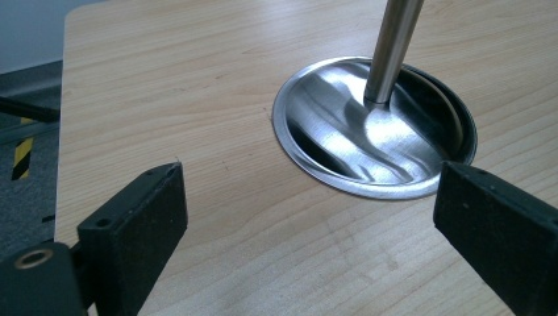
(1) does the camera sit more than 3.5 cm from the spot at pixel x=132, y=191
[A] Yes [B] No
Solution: A
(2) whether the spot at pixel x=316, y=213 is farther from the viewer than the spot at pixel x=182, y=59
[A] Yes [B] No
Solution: B
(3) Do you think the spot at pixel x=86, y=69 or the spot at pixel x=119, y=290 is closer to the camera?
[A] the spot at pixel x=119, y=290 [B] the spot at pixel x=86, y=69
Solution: A
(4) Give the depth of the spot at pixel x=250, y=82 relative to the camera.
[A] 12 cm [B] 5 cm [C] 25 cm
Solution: C
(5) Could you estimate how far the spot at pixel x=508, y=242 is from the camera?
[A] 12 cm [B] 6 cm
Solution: B
